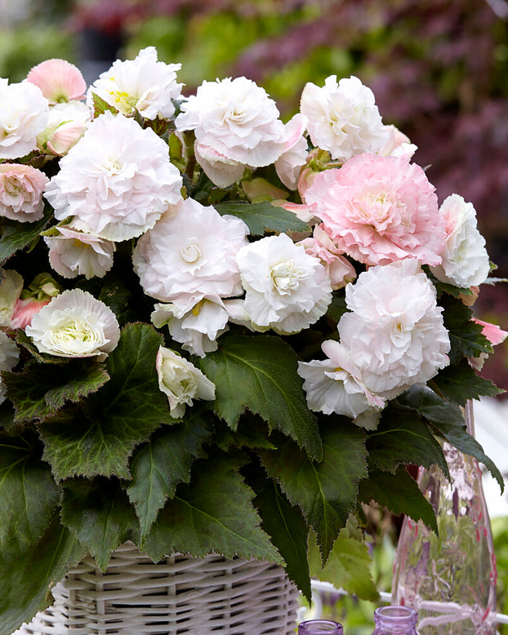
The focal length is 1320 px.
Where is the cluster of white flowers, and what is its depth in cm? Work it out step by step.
Position in the image: (379, 344)
Opposite edges: (328, 412), (426, 277)
Size in the image = sqrt((426 - 328)**2 + (412 - 277)**2) = 167 px
True size ~ 12.6 cm
Distance from the camera = focal length * true size / size in the image = 1320 * 12.6 / 167 = 99.6 cm
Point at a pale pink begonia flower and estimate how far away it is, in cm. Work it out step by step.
Position in the image: (380, 210)
Opposite edges: (313, 182), (443, 239)
Size in the image = sqrt((443 - 313)**2 + (239 - 182)**2) = 142 px
True size ~ 11.2 cm
Distance from the camera = focal length * true size / size in the image = 1320 * 11.2 / 142 = 104.1 cm
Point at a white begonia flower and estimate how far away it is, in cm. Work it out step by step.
Position in the image: (115, 179)
Opposite edges: (55, 210), (167, 153)
Size in the image = sqrt((167 - 55)**2 + (210 - 153)**2) = 126 px
True size ~ 9.5 cm
Distance from the camera = focal length * true size / size in the image = 1320 * 9.5 / 126 = 99.5 cm
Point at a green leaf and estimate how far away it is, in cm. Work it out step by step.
Position in the image: (111, 414)
Opposite edges: (59, 479), (160, 335)
Size in the image = sqrt((160 - 59)**2 + (479 - 335)**2) = 176 px
True size ~ 13.1 cm
Distance from the camera = focal length * true size / size in the image = 1320 * 13.1 / 176 = 98.2 cm
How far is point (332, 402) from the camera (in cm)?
101.0
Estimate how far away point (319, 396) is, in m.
1.016
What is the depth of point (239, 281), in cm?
102.1
